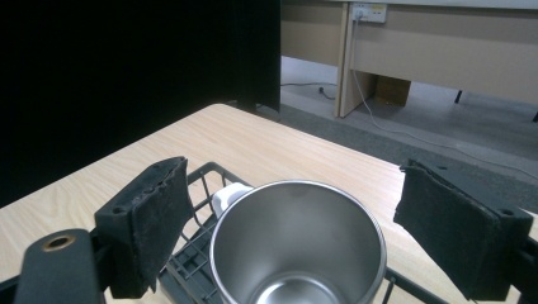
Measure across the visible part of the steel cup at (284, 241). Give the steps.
Physical span ≈ 8.5 cm
Edge pixels: (211, 241), (383, 241)
Span in pixels = 383 − 211 = 172 px
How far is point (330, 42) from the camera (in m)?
1.59
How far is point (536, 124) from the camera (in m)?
1.63
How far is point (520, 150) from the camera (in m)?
1.45
